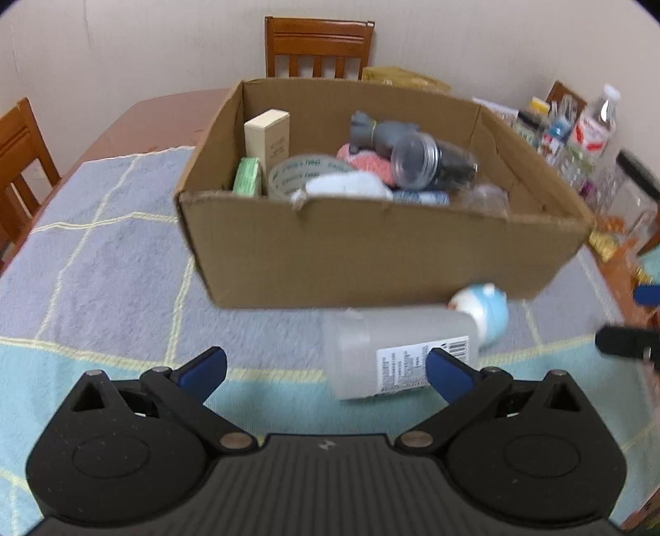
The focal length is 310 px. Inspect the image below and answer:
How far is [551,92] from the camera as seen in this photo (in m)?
0.906

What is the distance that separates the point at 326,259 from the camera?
171mm

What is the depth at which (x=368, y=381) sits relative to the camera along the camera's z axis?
0.151 metres

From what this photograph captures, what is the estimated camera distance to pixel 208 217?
0.477 ft

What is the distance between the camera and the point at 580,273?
27.9 cm

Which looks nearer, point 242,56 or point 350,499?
point 350,499

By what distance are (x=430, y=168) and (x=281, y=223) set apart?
0.495 feet

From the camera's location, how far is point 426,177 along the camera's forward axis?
239 mm

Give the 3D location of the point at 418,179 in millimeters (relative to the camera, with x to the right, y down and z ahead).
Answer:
(77, -83, 243)

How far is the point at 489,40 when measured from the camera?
826 mm

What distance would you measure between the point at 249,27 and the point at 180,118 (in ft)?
2.346

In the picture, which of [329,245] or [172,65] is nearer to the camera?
[329,245]

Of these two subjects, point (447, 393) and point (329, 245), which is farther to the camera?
point (329, 245)

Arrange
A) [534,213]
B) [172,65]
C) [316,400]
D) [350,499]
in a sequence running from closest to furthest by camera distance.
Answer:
1. [350,499]
2. [316,400]
3. [534,213]
4. [172,65]

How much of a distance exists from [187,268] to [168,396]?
7.10 inches

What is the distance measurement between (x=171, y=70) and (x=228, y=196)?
47.07 inches

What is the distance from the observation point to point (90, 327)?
7.59 inches

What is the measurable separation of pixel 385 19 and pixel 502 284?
111.9 centimetres

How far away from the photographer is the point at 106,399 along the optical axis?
0.067 m

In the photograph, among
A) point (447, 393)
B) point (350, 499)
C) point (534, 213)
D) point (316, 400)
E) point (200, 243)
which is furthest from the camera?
point (534, 213)

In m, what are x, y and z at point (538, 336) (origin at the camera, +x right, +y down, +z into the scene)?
(0.188, 0.052, 0.223)

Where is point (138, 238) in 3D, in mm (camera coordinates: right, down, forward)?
(-180, -37, 253)

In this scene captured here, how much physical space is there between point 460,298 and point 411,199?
10.0 cm
